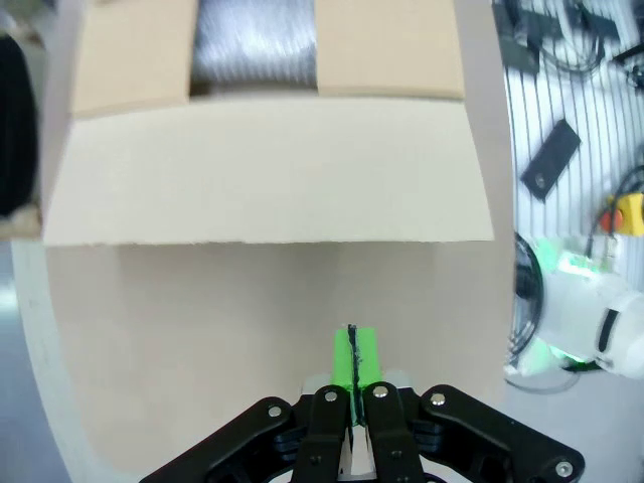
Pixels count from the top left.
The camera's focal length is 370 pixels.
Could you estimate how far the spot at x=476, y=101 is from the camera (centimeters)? approx. 37.8 centimetres
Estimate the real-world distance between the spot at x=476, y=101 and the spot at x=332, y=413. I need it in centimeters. approx. 39.8 centimetres
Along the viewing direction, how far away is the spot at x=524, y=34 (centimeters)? approx. 48.6 centimetres
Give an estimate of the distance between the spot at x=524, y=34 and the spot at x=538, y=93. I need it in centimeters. approx. 10.8 centimetres
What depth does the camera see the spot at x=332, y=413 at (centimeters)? approx. 9.8 centimetres
